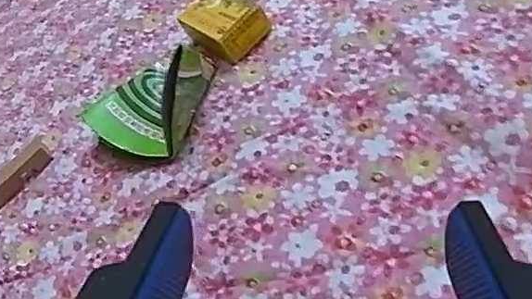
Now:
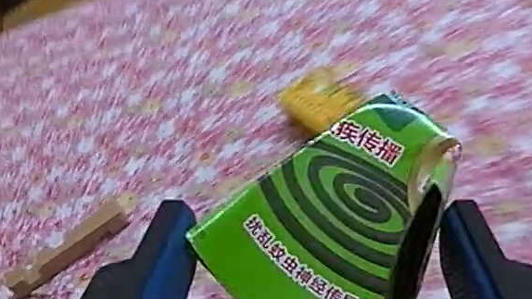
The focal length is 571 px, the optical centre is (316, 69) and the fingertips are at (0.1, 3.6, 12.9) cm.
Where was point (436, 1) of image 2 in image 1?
out of view
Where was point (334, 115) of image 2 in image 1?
[229, 26]
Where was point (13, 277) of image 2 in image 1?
out of view
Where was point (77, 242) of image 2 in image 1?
[5, 182]
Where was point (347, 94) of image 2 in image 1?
[240, 5]
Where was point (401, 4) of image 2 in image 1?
out of view
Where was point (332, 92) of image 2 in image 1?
[226, 4]
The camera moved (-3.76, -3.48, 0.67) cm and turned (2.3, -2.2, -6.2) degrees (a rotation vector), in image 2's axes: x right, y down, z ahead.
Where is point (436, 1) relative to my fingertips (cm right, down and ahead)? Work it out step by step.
Match in image 1: out of view, so can't triangulate
Depth ≈ 32.2 cm
Right of the camera = (x − centre x) × depth ÷ focal length = (436 − 316) × 32.2 ÷ 571 = 6.8 cm
Down from the camera = (y − centre y) × depth ÷ focal length = (1 − 69) × 32.2 ÷ 571 = -3.8 cm
Offset = (right, down, depth) − fingertips = (6.8, -3.8, 32.2) − (0.1, 3.6, 12.9) = (6.7, -7.4, 19.3) cm
Between the fingers? no
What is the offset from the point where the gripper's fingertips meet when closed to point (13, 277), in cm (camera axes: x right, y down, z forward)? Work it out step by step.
Match in image 1: out of view, so can't triangulate
Depth ≈ 25.2 cm
Right of the camera ≈ -15.7 cm
Down from the camera ≈ 10.8 cm
Offset = (right, down, depth) − fingertips = (-15.7, 10.8, 25.2) − (0.1, 3.6, 12.9) = (-15.8, 7.2, 12.3) cm
Between the fingers? no
